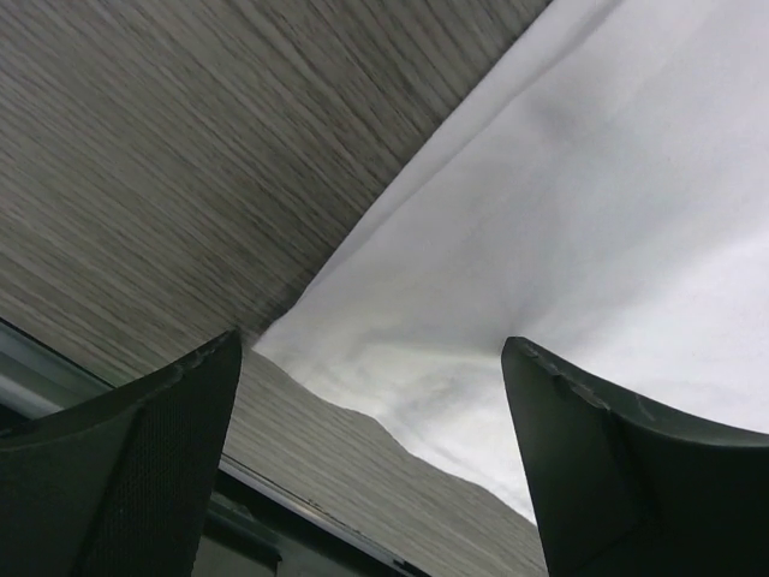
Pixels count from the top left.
What's the along-axis gap between the gripper tips and the white cloth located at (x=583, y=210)? -> About 2.4 centimetres
Align with the white cloth: left or right? -> Right
